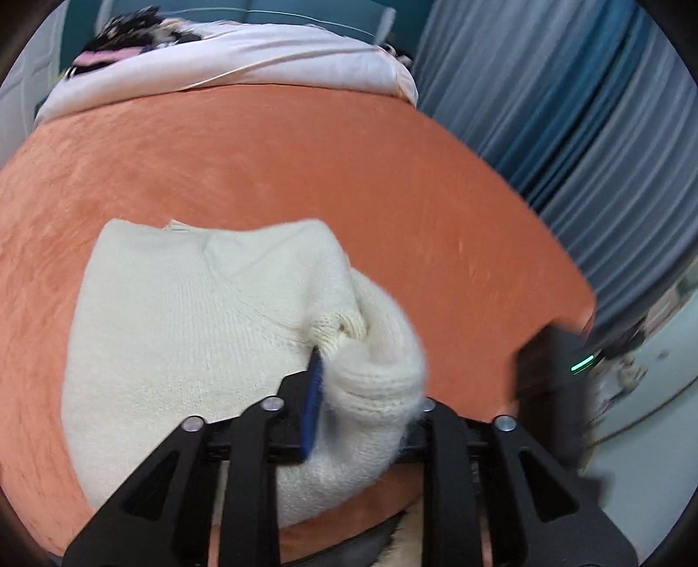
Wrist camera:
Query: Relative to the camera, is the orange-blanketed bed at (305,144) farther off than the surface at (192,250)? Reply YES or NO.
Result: YES
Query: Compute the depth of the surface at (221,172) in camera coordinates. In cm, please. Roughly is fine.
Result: 36 cm
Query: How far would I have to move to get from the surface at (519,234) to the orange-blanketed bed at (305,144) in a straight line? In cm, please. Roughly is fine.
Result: 57 cm
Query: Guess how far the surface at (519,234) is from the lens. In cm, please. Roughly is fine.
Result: 60 cm
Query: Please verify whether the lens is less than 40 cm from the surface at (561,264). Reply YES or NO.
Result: NO
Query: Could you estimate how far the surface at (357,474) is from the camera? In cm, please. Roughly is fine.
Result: 7 cm
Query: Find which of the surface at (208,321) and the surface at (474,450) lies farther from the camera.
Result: the surface at (208,321)
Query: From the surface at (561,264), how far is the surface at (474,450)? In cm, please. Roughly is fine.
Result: 82 cm
